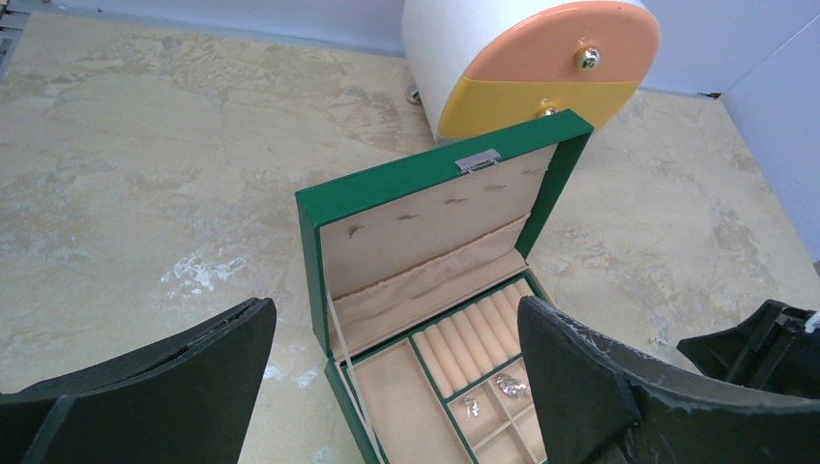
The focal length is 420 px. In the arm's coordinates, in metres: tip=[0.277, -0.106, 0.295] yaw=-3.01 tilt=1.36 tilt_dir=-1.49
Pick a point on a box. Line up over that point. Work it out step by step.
Box: at (423, 226)
Going straight down, the gripper lands at: (331, 408)
Error right in the picture ≈ 0.045 m
Error up in the picture ≈ 0.111 m
Picture right, in the arm's axes = (cos(yaw), sin(yaw)) = (cos(-3.01), sin(-3.01)) = (-0.991, -0.131)
Picture up, in the arm's axes = (-sin(yaw), cos(yaw)) = (0.131, -0.991)
Move = error right * picture right + error up * picture up = 0.045 * (-0.991, -0.131) + 0.111 * (0.131, -0.991) = (-0.030, -0.116) m
New position = tip + move = (0.277, -0.106) + (-0.030, -0.116) = (0.247, -0.222) m
Length of the move = sqrt((-0.030)^2 + (-0.116)^2) = 0.120 m
Lined up to begin with (within 0.02 m)? 0.120 >= 0.02, so no
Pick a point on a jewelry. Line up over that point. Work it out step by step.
Jewelry: at (513, 387)
Going straight down, the gripper lands at: (331, 408)
Error right in the picture ≈ 0.165 m
Error up in the picture ≈ 0.020 m
Picture right, in the arm's axes = (cos(yaw), sin(yaw)) = (cos(-3.01), sin(-3.01)) = (-0.991, -0.131)
Picture up, in the arm's axes = (-sin(yaw), cos(yaw)) = (0.131, -0.991)
Move = error right * picture right + error up * picture up = 0.165 * (-0.991, -0.131) + 0.020 * (0.131, -0.991) = (-0.161, -0.041) m
New position = tip + move = (0.277, -0.106) + (-0.161, -0.041) = (0.116, -0.147) m
Length of the move = sqrt((-0.161)^2 + (-0.041)^2) = 0.166 m
Lined up to begin with (within 0.02 m)? 0.166 >= 0.02, so no
